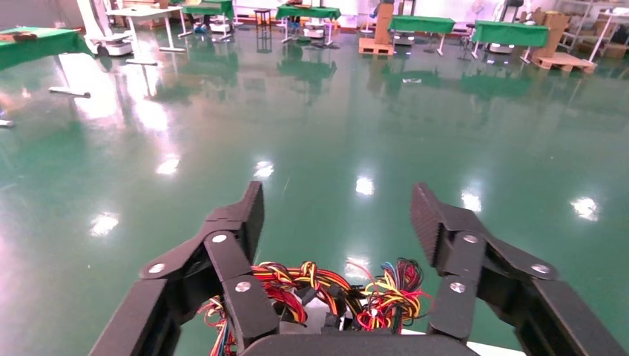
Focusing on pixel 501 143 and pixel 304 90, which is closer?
pixel 501 143

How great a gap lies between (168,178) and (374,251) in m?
1.399

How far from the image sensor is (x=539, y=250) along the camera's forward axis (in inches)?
69.39

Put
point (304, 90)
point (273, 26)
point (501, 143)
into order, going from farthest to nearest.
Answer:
point (273, 26), point (304, 90), point (501, 143)

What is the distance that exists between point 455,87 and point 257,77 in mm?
2342

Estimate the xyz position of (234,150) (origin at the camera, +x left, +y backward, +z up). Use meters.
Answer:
(0.621, -2.442, 0.233)

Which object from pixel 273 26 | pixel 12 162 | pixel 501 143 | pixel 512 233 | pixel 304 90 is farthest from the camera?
pixel 273 26

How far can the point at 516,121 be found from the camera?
3106mm

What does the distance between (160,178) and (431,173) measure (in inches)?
73.15

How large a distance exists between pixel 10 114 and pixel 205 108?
5.377 feet

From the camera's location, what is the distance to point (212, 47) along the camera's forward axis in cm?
470.9

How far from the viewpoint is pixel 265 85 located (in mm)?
3585

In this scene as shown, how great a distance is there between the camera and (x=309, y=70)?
13.435ft

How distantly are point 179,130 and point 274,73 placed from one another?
5.426 feet

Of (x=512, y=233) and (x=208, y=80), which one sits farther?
(x=208, y=80)

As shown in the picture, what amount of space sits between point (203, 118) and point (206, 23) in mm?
3227

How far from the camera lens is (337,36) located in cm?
557.0

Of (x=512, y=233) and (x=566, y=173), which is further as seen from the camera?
(x=566, y=173)

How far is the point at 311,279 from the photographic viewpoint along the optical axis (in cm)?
32.8

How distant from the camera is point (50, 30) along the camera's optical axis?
2771 millimetres

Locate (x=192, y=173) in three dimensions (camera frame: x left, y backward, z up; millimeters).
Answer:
(840, -2178, 58)

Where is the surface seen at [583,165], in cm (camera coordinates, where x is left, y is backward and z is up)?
(-207.2, -249.0, 12.4)

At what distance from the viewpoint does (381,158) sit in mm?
2460
